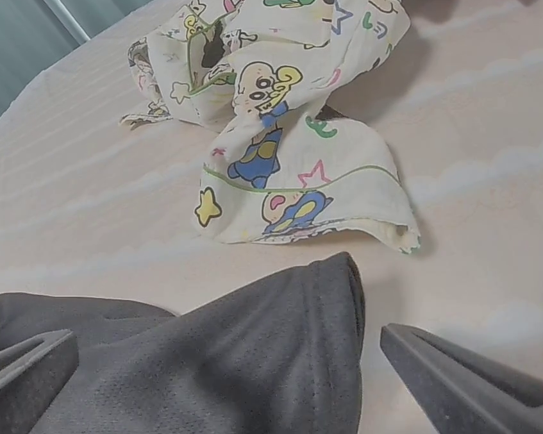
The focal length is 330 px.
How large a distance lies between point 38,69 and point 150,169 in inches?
74.44

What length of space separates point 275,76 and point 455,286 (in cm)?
15.2

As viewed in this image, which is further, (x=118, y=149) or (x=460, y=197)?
(x=118, y=149)

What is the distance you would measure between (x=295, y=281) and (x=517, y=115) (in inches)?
6.19

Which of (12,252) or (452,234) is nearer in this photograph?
(452,234)

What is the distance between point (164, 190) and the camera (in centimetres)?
26.0

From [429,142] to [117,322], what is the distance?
20.3 centimetres

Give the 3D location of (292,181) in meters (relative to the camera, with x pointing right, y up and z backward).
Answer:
(0.013, 0.021, -0.200)

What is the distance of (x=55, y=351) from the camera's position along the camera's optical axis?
0.079 m

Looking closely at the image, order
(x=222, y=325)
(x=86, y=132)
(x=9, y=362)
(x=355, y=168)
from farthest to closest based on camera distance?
(x=86, y=132), (x=355, y=168), (x=222, y=325), (x=9, y=362)

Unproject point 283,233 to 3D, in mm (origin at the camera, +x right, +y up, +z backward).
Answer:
(7, -8, -177)

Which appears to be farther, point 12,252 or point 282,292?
point 12,252

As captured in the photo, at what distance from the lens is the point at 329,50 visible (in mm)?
187

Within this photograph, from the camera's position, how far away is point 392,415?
12.0cm

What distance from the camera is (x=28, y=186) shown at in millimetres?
415

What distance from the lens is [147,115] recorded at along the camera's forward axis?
338mm

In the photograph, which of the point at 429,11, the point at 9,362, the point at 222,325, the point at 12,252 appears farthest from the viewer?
the point at 12,252

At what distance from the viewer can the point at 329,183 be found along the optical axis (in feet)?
0.590

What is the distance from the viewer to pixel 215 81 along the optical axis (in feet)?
0.705

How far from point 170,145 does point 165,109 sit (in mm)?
49

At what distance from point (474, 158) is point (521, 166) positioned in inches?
1.00

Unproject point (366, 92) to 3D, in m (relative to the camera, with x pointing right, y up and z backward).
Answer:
(0.072, 0.089, -0.231)

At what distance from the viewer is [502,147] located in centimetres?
16.1
